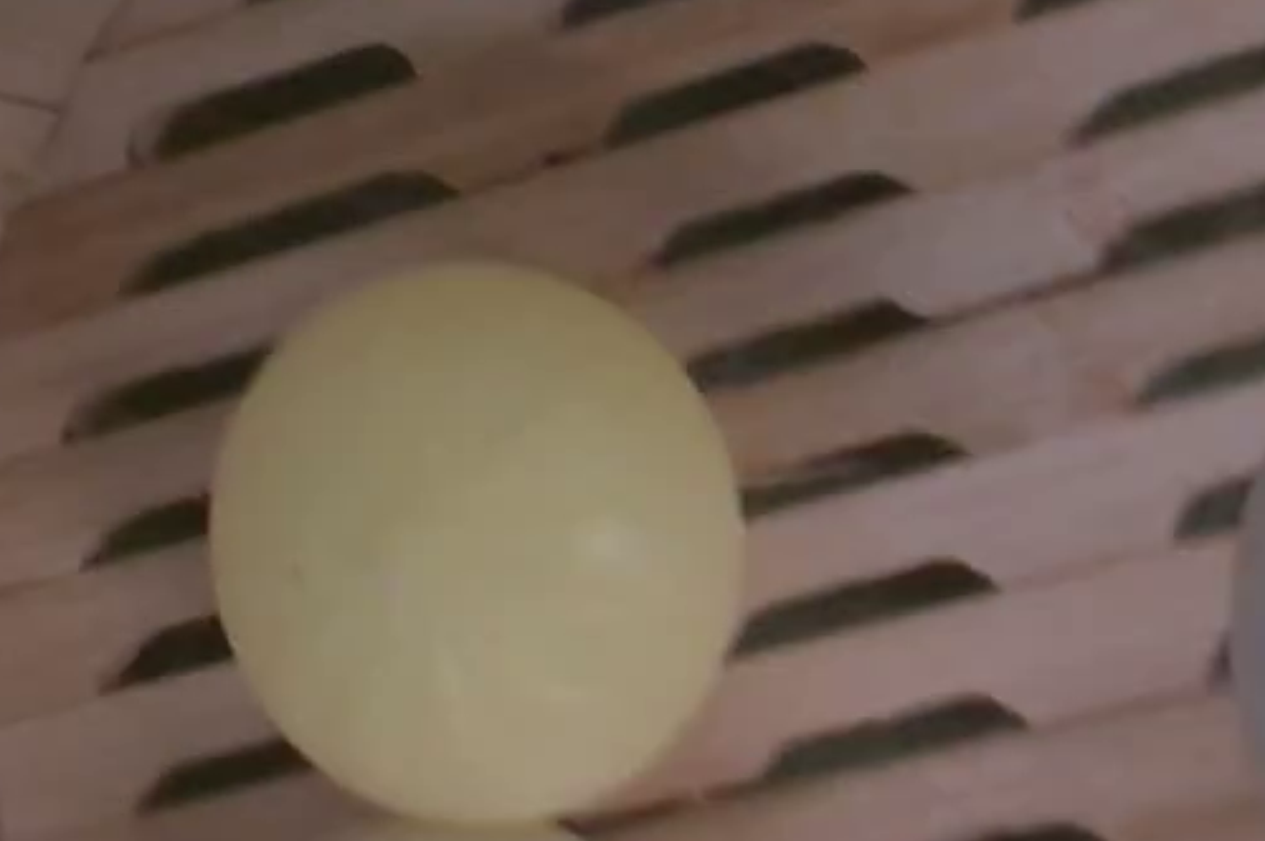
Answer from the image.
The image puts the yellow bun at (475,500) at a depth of 21.7 cm.
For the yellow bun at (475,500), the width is 5.1 cm.
